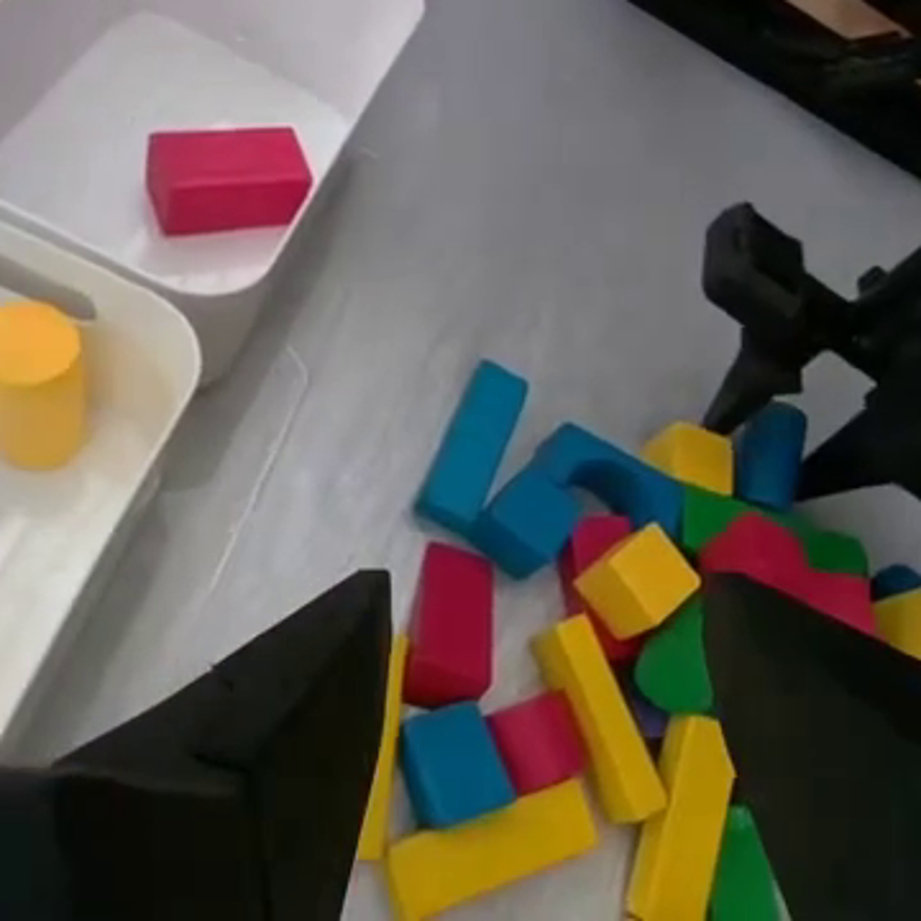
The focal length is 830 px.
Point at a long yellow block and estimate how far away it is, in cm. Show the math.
Location: (676, 860)
Edge pixels: (658, 815), (720, 829)
Apparent size = sqrt((720 - 658)^2 + (829 - 815)^2) = 64 px
Actual size ≈ 2.4 cm
Distance = focal length * actual size / apparent size = 830 * 2.4 / 64 = 31.1 cm
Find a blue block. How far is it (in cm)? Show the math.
Location: (459, 789)
Edge pixels: (435, 713), (469, 817)
Apparent size = sqrt((469 - 435)^2 + (817 - 713)^2) = 109 px
Actual size ≈ 3.6 cm
Distance = focal length * actual size / apparent size = 830 * 3.6 / 109 = 27.4 cm
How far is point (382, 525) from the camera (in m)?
0.333
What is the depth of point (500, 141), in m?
0.444
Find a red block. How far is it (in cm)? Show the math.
Location: (226, 177)
Edge pixels: (227, 132), (230, 229)
Apparent size = sqrt((230 - 227)^2 + (229 - 132)^2) = 97 px
Actual size ≈ 3.8 cm
Distance = focal length * actual size / apparent size = 830 * 3.8 / 97 = 32.5 cm
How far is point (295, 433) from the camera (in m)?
0.336
